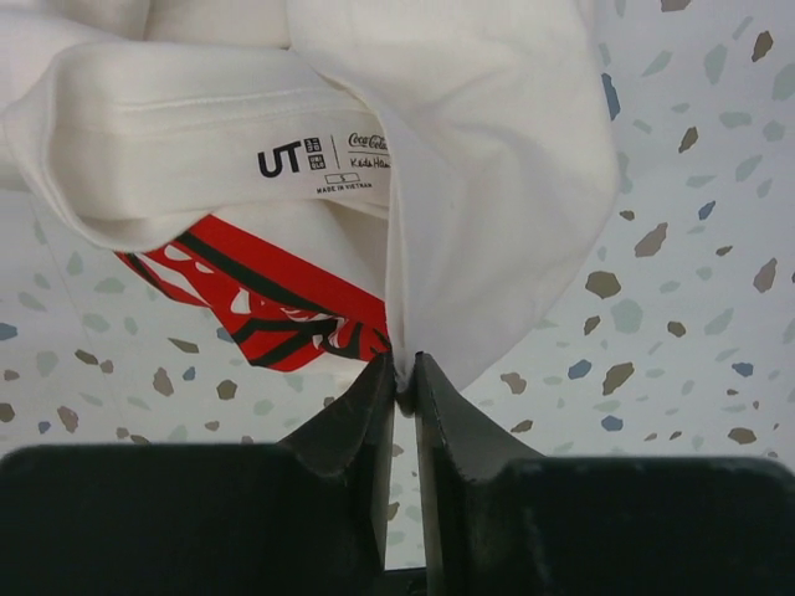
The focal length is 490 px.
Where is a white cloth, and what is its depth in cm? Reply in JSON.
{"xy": [485, 96], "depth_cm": 20.6}
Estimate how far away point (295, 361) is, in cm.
26.2
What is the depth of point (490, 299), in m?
0.20
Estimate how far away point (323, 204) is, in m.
0.19
